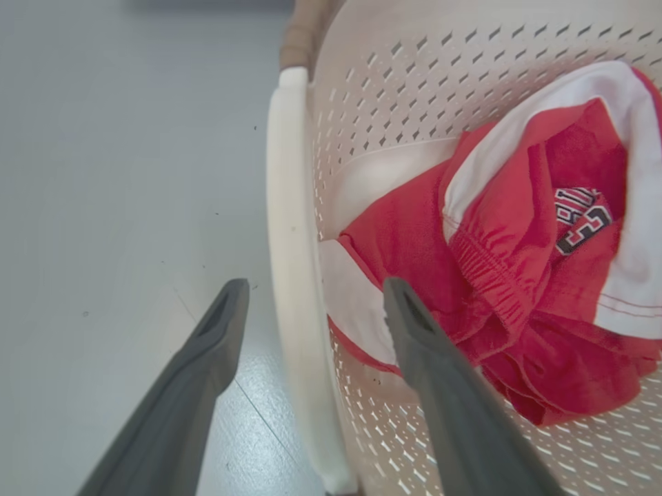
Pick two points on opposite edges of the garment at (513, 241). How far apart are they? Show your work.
Actual size: about 16.8 cm
Endpoints: (458, 147), (611, 408)
Size in pixels = sqrt((611 - 458)^2 + (408 - 147)^2) = 303 px
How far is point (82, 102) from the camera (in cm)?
27.2
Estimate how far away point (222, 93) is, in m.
0.275
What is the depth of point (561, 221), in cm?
18.7
